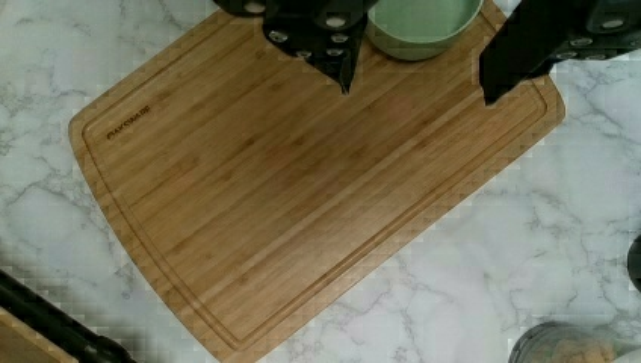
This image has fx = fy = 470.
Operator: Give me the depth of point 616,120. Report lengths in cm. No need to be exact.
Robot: 46 centimeters
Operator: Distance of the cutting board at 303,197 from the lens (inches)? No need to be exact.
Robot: 17 inches
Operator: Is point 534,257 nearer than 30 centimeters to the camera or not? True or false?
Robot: false
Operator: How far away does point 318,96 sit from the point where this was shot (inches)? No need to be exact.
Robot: 18 inches
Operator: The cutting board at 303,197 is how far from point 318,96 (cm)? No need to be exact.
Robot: 10 centimeters
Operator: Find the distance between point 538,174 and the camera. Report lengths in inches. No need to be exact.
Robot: 18 inches
